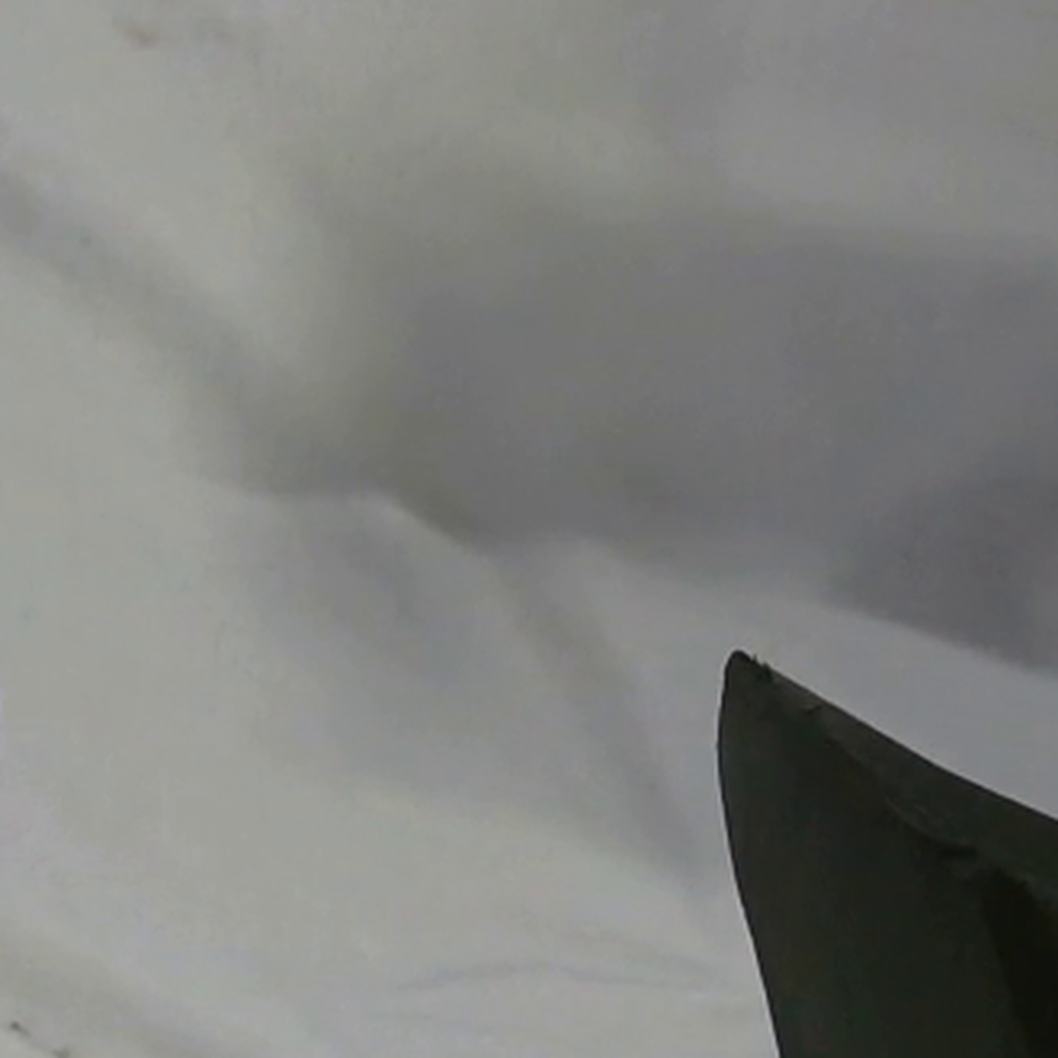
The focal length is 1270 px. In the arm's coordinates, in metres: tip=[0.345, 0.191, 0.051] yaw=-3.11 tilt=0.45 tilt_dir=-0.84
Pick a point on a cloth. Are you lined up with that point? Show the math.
Cloth: pixel (344, 267)
Where the gripper would land: (432, 542)
Offset right in the image ≈ -0.012 m
Offset up in the image ≈ 0.039 m
Image right, in the arm's axes = (cos(yaw), sin(yaw)) = (cos(-3.11), sin(-3.11)) = (-1.000, -0.032)
Image up, in the arm's axes = (-sin(yaw), cos(yaw)) = (0.032, -1.000)
Move = offset right × image right + offset up × image up = -0.012 × (-1.000, -0.032) + 0.039 × (0.032, -1.000) = (0.013, -0.039) m
Goal = tip + move = (0.345, 0.191) + (0.013, -0.039) = (0.358, 0.152) m
Distance to move = √(0.013² + (-0.039)²) = 0.041 m
Lined up (within 0.02 m)? 0.041 ≥ 0.02, so no
